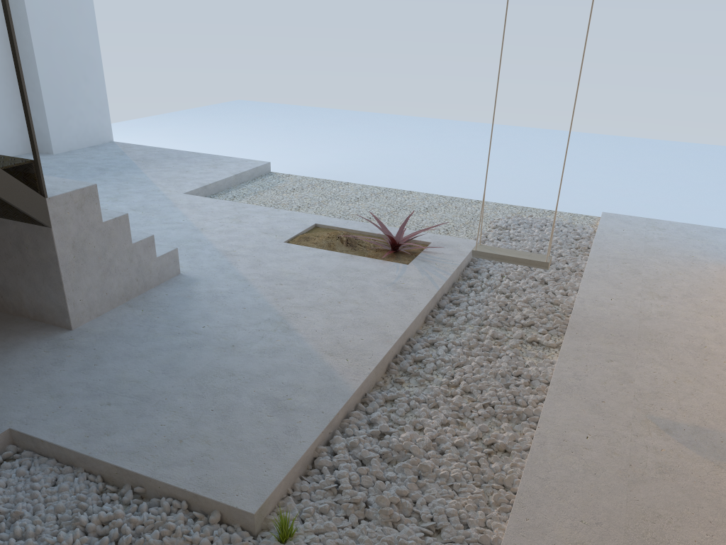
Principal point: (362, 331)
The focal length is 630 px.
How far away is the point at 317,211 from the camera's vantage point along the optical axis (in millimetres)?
5962

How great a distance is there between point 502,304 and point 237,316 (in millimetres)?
1712

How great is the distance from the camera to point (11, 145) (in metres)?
7.09

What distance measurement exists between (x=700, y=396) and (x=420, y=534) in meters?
1.76

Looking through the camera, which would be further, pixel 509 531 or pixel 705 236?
pixel 705 236

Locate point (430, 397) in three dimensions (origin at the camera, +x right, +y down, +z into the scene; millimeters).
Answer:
(333, 321, 3082)

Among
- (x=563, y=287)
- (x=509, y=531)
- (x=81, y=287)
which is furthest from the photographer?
(x=563, y=287)

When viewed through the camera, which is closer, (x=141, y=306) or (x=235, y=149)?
(x=141, y=306)

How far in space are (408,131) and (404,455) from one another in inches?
485

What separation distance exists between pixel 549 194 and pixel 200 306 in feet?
23.1

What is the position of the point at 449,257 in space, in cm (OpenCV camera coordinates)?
(64, -55, 464)

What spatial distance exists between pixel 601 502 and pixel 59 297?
2842 millimetres

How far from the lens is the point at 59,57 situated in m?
7.09

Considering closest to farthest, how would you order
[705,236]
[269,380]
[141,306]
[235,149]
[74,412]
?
[74,412], [269,380], [141,306], [705,236], [235,149]

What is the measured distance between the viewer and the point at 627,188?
988 centimetres

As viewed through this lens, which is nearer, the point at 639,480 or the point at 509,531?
the point at 509,531

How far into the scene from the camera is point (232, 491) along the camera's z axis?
2.33 metres

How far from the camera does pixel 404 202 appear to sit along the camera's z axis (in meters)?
6.35

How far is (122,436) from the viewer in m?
2.60

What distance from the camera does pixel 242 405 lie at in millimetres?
2830

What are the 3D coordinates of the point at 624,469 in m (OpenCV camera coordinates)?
(1.09, 0.57, 2.61)

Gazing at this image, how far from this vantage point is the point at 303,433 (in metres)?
2.66

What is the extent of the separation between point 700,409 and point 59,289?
3319mm
